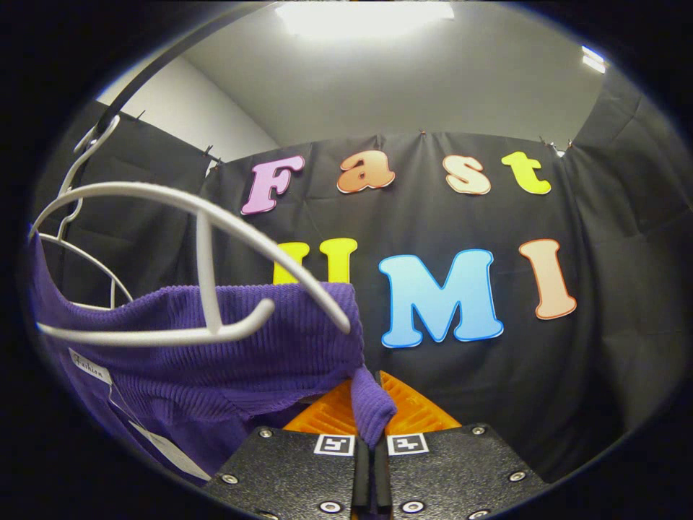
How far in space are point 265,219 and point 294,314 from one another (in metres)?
0.879

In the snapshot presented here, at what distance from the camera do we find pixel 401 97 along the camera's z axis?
61.96 inches

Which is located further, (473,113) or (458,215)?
(473,113)

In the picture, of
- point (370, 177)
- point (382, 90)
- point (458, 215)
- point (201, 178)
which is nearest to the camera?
point (458, 215)

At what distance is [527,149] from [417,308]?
101.8 cm

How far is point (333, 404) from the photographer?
92 millimetres

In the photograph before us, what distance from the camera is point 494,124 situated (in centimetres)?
168.7

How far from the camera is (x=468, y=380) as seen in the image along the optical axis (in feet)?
1.606

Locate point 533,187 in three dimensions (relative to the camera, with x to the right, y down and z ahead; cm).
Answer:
(73.7, -34.4, 66.0)

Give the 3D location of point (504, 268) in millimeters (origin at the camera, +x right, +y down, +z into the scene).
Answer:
(491, 27, 598)

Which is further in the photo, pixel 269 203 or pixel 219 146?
pixel 219 146

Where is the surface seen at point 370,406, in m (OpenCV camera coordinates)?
(0.008, 0.071, 0.080)

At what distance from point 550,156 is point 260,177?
141.5 centimetres

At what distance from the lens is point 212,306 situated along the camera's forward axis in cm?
8.6

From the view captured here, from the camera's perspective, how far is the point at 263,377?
118 mm

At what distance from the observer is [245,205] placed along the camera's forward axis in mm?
936

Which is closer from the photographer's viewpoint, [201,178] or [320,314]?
[320,314]

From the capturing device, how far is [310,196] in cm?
90.3

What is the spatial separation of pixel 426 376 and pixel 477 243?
0.492m

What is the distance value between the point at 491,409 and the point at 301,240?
35.72 inches

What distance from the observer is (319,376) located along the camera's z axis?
0.120 metres

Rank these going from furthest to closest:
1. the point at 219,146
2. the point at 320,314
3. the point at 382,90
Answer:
the point at 382,90, the point at 219,146, the point at 320,314

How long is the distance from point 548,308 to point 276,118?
261.1cm
